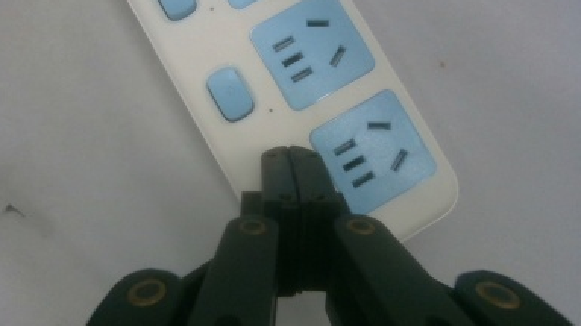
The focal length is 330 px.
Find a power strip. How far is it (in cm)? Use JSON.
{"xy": [284, 78], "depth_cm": 11.5}
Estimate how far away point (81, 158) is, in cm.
14.3
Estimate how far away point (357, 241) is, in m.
0.065
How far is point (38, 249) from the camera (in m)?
0.142
